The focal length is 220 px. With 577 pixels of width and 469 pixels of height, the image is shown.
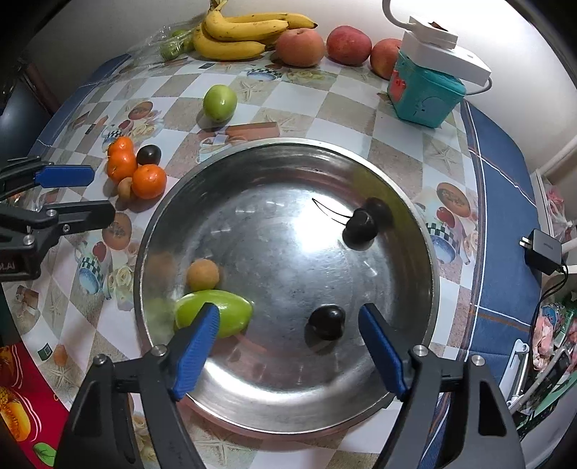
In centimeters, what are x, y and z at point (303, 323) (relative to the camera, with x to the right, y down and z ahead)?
(1.3, 5.9, 16.7)

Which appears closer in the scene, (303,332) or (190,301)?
(190,301)

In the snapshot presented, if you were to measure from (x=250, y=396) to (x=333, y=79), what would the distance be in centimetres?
38.1

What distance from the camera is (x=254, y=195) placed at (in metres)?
0.193

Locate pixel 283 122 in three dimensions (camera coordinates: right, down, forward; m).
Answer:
(-0.004, -0.139, 0.217)

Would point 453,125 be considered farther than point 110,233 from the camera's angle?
Yes

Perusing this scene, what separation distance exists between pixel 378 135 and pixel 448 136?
128 millimetres

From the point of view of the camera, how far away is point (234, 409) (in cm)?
13.1

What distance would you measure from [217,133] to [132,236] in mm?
144

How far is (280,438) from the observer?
11.4cm

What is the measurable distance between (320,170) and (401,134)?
0.134 metres

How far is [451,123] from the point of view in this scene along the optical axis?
0.761 feet

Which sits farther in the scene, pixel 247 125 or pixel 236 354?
pixel 247 125

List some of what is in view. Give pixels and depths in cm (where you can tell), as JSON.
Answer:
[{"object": "small brown fruit", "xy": [203, 274], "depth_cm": 15.6}, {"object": "steel bowl", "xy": [415, 231], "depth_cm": 15.6}, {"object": "green fruit", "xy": [231, 310], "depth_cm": 14.3}, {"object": "charger", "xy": [543, 251]}]

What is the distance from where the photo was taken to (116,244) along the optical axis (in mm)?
183

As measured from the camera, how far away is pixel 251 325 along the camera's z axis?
0.166 metres

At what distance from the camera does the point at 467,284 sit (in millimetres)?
171

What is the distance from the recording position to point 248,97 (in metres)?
0.230
